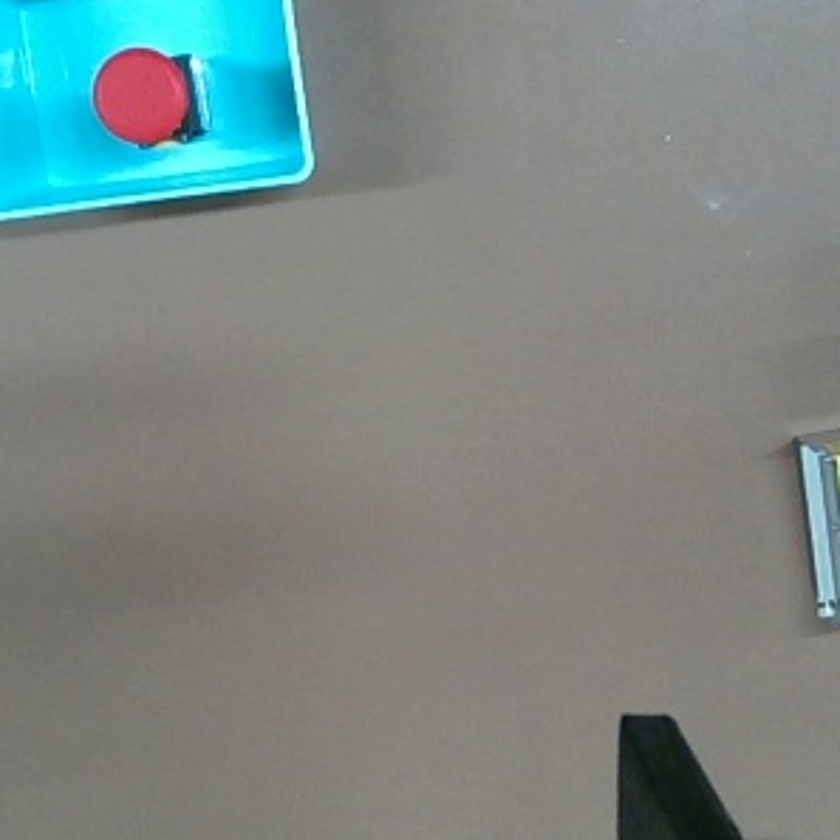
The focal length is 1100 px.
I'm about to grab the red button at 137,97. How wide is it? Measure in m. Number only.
0.039

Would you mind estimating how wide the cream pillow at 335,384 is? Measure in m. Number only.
Not visible

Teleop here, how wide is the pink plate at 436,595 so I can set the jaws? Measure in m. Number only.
Not in this picture

